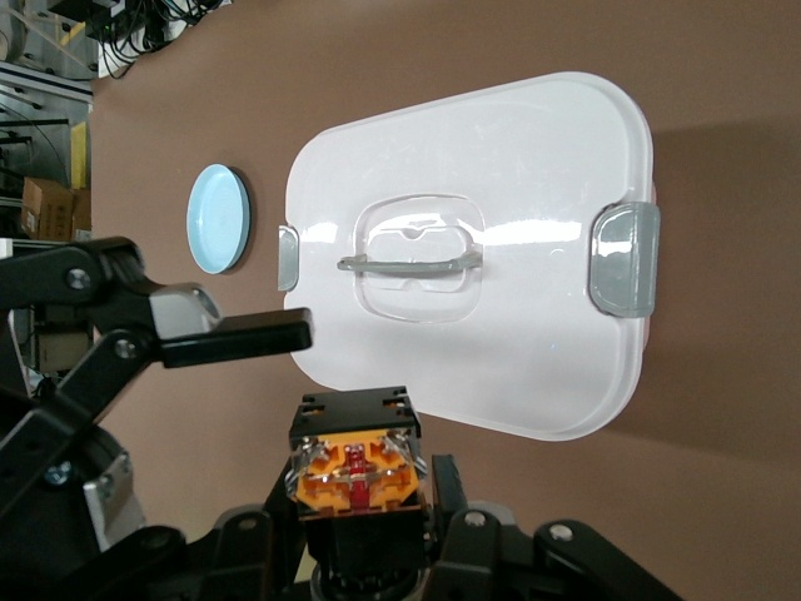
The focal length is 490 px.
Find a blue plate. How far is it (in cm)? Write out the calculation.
Position in the image: (218, 213)
Opposite edges: (218, 164), (218, 272)
Span in pixels = 272 - 164 = 108 px
Real span ≈ 18.0 cm
Depth = focal length · real span / span in pixels = 490 · 18.0 / 108 = 81.7 cm
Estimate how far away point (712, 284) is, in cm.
38.1
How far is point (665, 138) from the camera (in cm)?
40.0
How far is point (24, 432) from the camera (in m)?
0.15
